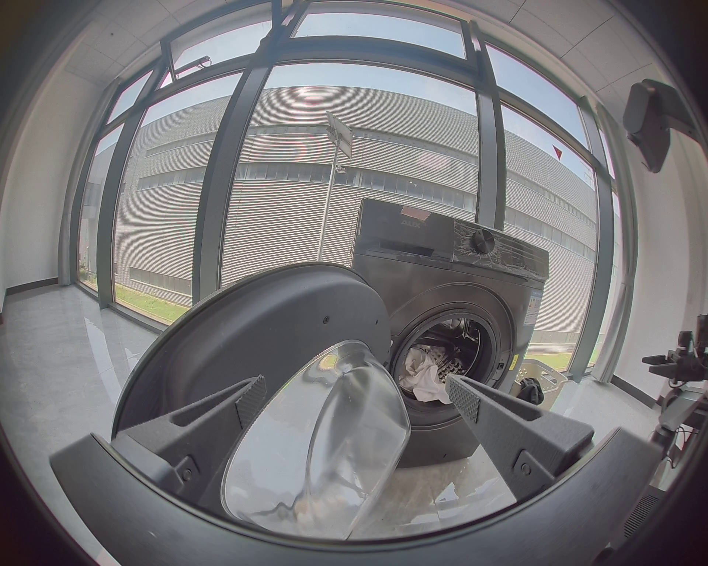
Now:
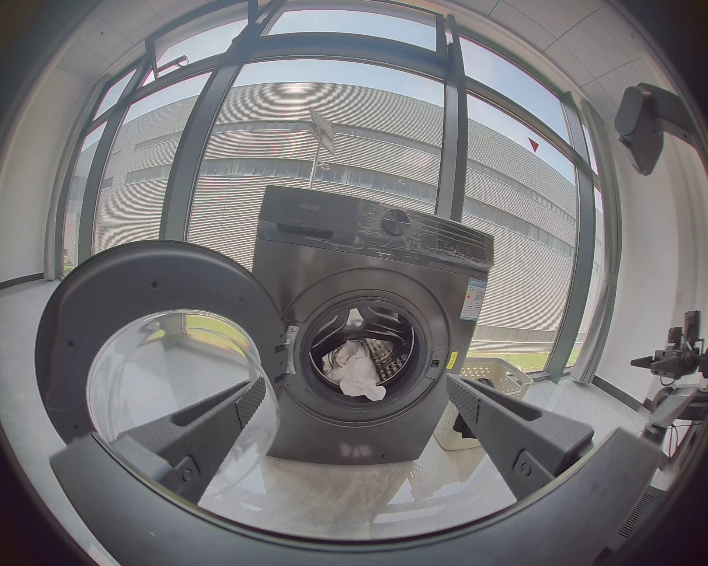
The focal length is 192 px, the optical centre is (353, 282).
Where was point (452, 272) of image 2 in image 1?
[520, 285]
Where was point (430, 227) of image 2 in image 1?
[506, 245]
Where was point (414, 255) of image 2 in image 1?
[494, 271]
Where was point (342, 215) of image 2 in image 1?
[441, 233]
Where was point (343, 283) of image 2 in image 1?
[437, 298]
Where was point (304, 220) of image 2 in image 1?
[407, 237]
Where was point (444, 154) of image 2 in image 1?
[482, 163]
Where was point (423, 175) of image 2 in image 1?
[464, 184]
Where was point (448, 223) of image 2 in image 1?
[518, 241]
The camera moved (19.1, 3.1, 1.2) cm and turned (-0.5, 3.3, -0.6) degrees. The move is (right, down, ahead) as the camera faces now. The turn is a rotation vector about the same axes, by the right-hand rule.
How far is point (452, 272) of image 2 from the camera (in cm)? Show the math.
Match in image 1: (520, 285)
Lens distortion: too large to triangulate
Estimated depth ≈ 43.6 cm
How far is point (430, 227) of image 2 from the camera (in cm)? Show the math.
Match in image 1: (506, 245)
Lens distortion: too large to triangulate
Estimated depth ≈ 41.1 cm
